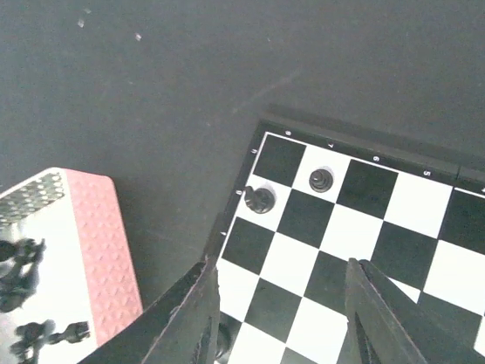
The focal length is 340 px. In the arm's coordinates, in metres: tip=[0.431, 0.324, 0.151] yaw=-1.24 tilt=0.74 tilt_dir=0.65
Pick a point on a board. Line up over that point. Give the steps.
Board: pixel (464, 242)
Going straight down, the gripper lands at: (337, 260)
Error right in the picture ≈ 0.073 m
Error up in the picture ≈ 0.010 m
Picture right, in the arm's axes = (cos(yaw), sin(yaw)) = (cos(-1.24), sin(-1.24)) = (0.325, -0.946)
Picture up, in the arm's axes = (-sin(yaw), cos(yaw)) = (0.946, 0.325)
Move = error right * picture right + error up * picture up = 0.073 * (0.325, -0.946) + 0.010 * (0.946, 0.325) = (0.033, -0.066) m
Target = tip + move = (0.431, 0.324) + (0.033, -0.066) = (0.464, 0.258) m
Length of the move = sqrt(0.033^2 + (-0.066)^2) = 0.074 m
Lined up to begin with (within 0.02 m)? 0.074 >= 0.02, so no
